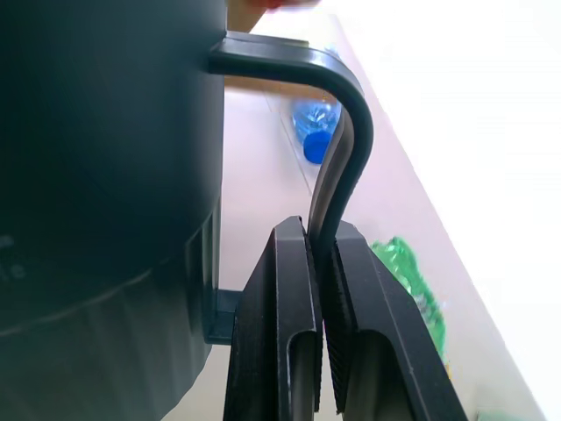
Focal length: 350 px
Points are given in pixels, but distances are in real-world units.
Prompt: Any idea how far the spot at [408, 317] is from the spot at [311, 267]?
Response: In the real scene, the spot at [408, 317] and the spot at [311, 267] are separated by 2.0 centimeters, point to point.

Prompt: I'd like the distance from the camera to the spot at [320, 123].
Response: From where the picture was taken, the spot at [320, 123] is about 41.7 centimeters away.

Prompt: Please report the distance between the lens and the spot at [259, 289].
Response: The spot at [259, 289] lies at roughly 6.6 centimeters from the camera.

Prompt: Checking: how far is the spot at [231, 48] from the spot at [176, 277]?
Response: Going straight from the spot at [231, 48] to the spot at [176, 277] covers 4.6 centimeters.

